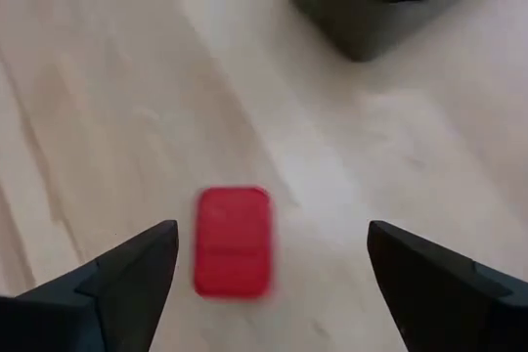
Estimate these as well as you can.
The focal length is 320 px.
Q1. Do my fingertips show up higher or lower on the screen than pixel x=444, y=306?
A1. higher

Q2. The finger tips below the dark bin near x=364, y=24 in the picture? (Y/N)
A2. Y

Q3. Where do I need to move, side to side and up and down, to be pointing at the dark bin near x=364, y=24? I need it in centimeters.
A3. 7.9 centimetres to the right, 8.0 centimetres up

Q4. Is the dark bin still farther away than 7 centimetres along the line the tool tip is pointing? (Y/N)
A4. Y

